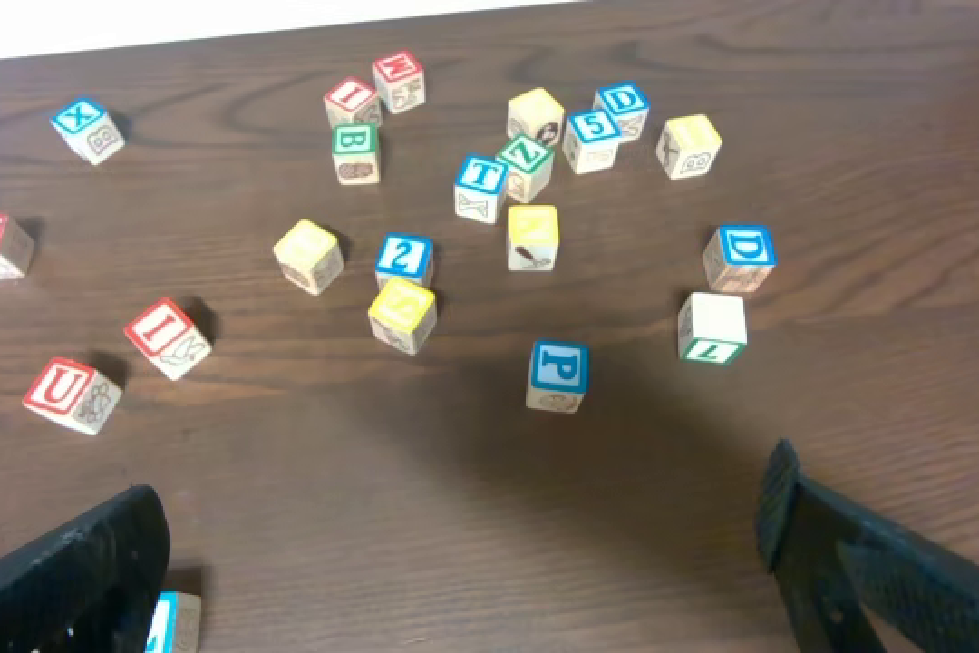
Looking at this frame, how far are the fingertips from the cube at (73,396)? A rough figure will do.
30 cm
